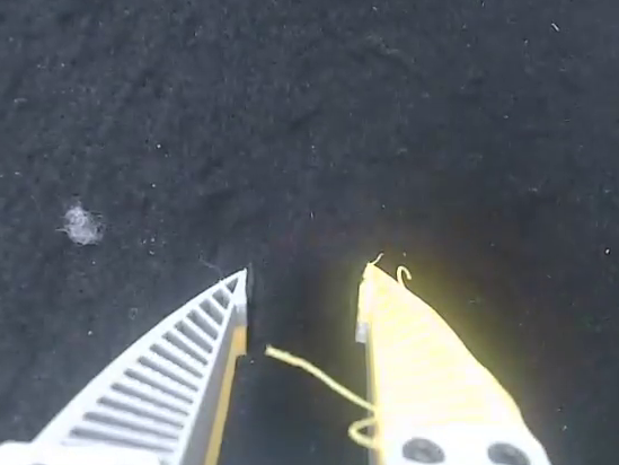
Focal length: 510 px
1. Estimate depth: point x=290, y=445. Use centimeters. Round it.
16 cm, roughly.
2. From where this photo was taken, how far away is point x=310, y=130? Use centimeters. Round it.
18 cm, roughly.
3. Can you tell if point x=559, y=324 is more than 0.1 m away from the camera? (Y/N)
Y
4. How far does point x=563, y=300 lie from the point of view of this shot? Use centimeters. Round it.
I'd say 18 cm.
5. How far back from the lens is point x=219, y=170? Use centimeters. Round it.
Close to 17 cm.
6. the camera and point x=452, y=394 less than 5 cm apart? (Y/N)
N
